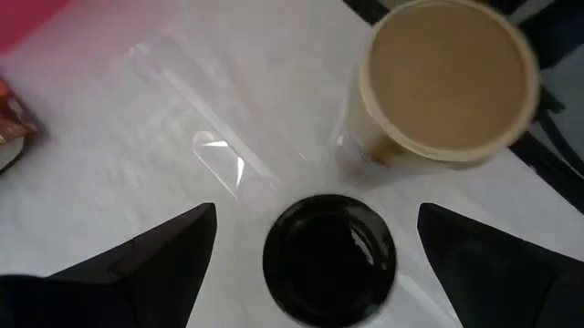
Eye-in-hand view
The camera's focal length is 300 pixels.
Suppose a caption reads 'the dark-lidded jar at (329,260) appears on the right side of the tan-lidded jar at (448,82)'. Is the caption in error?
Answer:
yes
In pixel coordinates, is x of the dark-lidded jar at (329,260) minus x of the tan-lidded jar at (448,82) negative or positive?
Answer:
negative
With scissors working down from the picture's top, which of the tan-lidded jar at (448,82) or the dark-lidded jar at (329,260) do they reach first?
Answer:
the tan-lidded jar
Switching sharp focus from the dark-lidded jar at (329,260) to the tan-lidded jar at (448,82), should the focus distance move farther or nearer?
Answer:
nearer
